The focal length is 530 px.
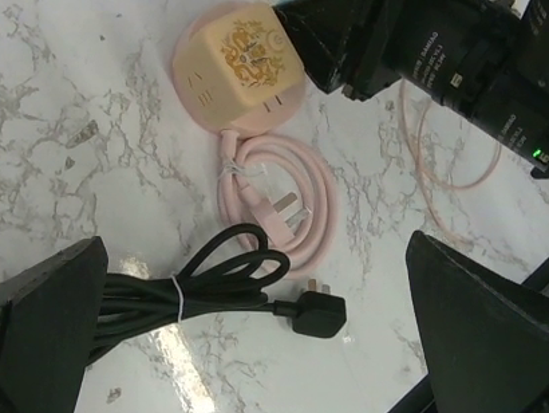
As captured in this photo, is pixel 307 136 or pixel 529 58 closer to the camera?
pixel 529 58

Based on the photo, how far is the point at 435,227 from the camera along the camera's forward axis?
50.3 cm

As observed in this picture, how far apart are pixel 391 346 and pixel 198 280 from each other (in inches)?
8.00

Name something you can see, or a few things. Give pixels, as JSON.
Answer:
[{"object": "looped pink cord", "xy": [280, 197]}, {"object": "bundled black cable", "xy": [213, 290]}]

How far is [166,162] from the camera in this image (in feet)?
1.21

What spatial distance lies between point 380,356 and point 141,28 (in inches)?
12.71

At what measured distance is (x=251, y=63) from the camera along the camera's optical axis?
0.32m

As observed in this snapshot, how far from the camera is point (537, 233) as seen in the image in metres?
0.58

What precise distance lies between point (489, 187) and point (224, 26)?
1.189 feet

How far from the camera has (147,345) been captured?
34.7 centimetres

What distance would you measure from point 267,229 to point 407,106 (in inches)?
8.09

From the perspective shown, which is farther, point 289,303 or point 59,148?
point 289,303

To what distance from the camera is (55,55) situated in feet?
1.11

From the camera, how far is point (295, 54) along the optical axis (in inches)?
13.06

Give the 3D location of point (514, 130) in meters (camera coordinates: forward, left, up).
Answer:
(0.265, -0.121, 0.038)

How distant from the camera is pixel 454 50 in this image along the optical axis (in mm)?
270

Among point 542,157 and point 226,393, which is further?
point 226,393

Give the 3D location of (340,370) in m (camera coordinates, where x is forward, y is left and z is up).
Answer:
(0.424, -0.052, -0.130)
